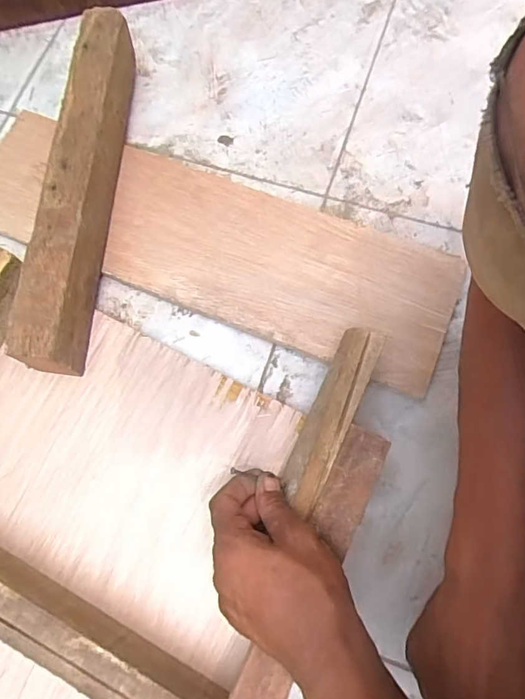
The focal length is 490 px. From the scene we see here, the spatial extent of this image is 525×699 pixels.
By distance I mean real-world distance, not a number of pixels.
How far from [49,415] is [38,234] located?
16.7 centimetres

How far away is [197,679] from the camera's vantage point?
1.248ft

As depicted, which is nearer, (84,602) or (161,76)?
(84,602)

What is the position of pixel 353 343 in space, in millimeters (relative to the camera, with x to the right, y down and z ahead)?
(77, -5, 413)

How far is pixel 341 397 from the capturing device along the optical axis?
0.396m

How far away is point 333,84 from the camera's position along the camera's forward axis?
0.559 m

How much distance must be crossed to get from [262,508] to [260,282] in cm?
22.0

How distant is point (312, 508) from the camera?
0.367 metres

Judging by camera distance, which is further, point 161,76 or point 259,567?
point 161,76

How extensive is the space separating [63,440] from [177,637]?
0.640 feet

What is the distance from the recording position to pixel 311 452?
385 millimetres

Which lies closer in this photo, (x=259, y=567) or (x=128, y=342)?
(x=259, y=567)

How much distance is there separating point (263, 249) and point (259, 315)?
7.1cm

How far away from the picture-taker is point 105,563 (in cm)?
42.2

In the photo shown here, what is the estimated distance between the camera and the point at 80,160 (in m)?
0.451

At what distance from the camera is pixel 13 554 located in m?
0.421

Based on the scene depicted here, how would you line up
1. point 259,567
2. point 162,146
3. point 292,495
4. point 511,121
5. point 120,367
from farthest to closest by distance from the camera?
1. point 162,146
2. point 120,367
3. point 292,495
4. point 259,567
5. point 511,121

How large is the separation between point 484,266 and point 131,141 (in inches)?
19.14

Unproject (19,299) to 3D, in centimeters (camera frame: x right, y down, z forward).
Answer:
(-20.8, -4.3, 41.4)

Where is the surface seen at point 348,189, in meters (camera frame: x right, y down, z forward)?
(0.094, -0.174, 0.521)

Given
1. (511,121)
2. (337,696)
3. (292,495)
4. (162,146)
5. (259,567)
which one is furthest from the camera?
(162,146)

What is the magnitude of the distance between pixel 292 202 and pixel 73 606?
0.419 m

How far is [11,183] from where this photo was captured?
1.687 ft
